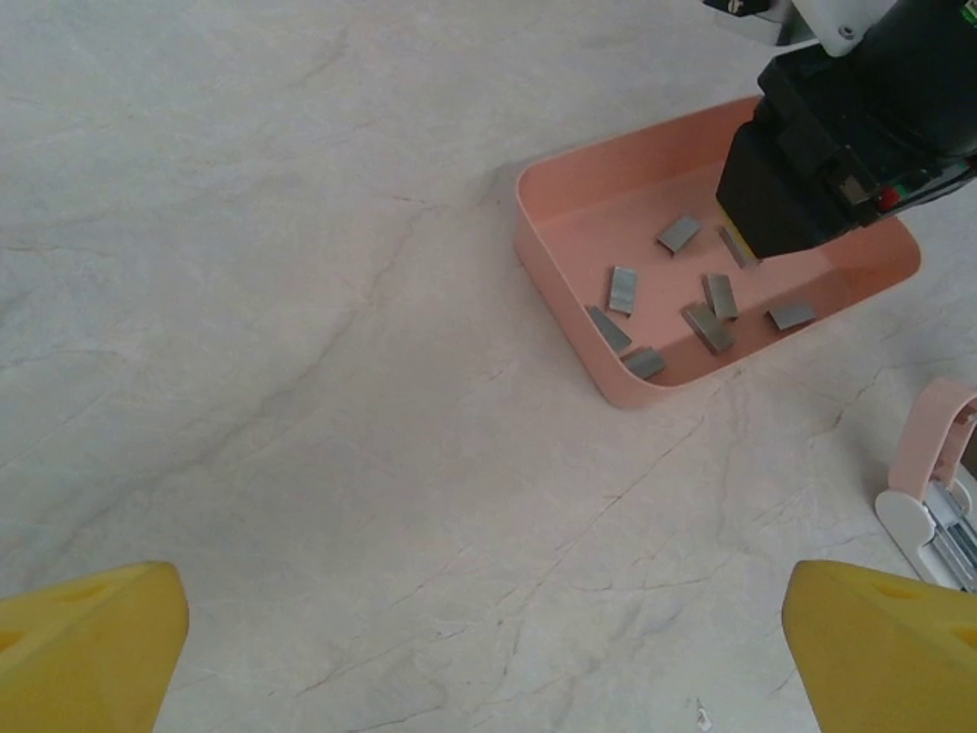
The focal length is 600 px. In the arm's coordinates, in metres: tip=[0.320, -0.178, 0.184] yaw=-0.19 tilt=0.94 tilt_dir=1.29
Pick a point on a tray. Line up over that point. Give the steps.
Tray: at (611, 384)
Going straight down, the gripper lands at: (434, 645)
Offset right in the image ~ 0.076 m
Offset up in the image ~ 0.107 m
Image right, in the arm's axes = (cos(yaw), sin(yaw)) = (cos(-0.19), sin(-0.19)) = (0.982, -0.189)
Image up, in the arm's axes = (-sin(yaw), cos(yaw)) = (0.189, 0.982)
Move = offset right * image right + offset up * image up = 0.076 * (0.982, -0.189) + 0.107 * (0.189, 0.982) = (0.095, 0.091) m
Target = tip + move = (0.320, -0.178) + (0.095, 0.091) = (0.415, -0.087) m
Length of the move = sqrt(0.095**2 + 0.091**2) = 0.132 m
Lined up to begin with (within 0.02 m)? 0.132 >= 0.02, so no
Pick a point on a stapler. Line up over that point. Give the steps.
Stapler: at (935, 489)
Going straight down, the gripper lands at: (434, 645)
Offset right in the image ~ 0.220 m
Offset up in the image ~ 0.061 m
Image right, in the arm's axes = (cos(yaw), sin(yaw)) = (cos(-0.19), sin(-0.19)) = (0.982, -0.189)
Image up, in the arm's axes = (-sin(yaw), cos(yaw)) = (0.189, 0.982)
Move = offset right * image right + offset up * image up = 0.220 * (0.982, -0.189) + 0.061 * (0.189, 0.982) = (0.228, 0.018) m
Target = tip + move = (0.320, -0.178) + (0.228, 0.018) = (0.548, -0.160) m
Length of the move = sqrt(0.228**2 + 0.018**2) = 0.229 m
Lined up to begin with (within 0.02 m)? 0.229 >= 0.02, so no
